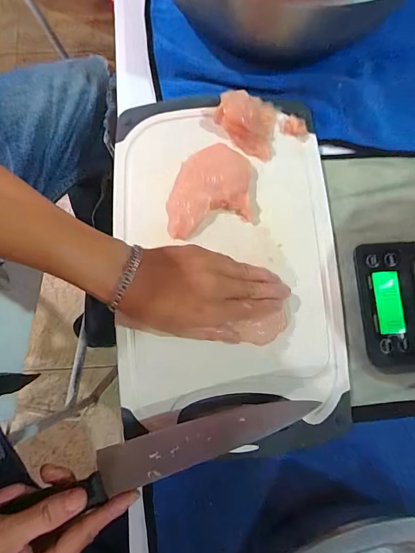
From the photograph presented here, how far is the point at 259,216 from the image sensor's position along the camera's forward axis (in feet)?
1.24

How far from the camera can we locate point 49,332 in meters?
0.84

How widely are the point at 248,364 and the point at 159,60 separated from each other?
0.36m

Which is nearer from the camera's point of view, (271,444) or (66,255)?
(66,255)

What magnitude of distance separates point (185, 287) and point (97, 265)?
0.250 feet

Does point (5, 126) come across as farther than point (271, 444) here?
Yes

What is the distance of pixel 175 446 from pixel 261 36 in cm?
45.4

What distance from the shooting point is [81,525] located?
0.26m

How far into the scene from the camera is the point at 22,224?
0.884 ft

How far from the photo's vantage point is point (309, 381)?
1.132 ft

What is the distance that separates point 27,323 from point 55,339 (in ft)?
1.31

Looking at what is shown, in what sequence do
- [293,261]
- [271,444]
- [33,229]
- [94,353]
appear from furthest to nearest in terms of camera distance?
[94,353], [293,261], [271,444], [33,229]

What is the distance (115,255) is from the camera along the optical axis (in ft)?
0.96

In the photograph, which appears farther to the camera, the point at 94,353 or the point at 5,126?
the point at 94,353

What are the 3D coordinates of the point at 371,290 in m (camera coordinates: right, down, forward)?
(0.173, 0.015, 0.360)

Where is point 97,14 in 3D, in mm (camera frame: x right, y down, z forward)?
(-330, -787, 1028)

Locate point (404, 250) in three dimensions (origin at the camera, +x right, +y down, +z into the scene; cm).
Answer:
(21.1, -2.8, 36.7)

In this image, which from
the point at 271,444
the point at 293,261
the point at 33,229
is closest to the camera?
the point at 33,229

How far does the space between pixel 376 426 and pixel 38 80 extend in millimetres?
554

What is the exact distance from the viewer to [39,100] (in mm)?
418

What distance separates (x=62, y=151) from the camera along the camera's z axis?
43.5 cm

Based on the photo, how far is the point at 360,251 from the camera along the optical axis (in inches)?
14.54

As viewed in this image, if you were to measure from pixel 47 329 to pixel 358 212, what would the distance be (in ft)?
2.48
